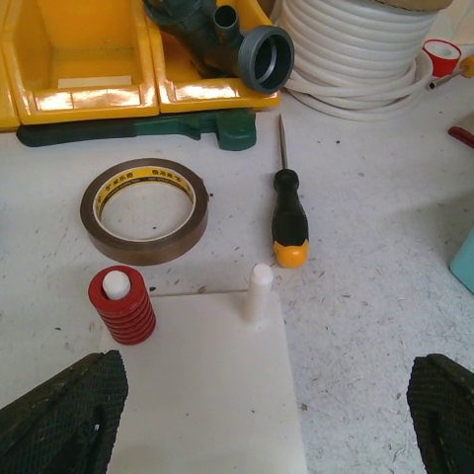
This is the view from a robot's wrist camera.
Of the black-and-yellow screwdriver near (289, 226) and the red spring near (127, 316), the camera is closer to the red spring.
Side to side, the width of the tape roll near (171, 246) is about 3.8 inches.
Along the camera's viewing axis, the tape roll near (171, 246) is 11.3 inches out.
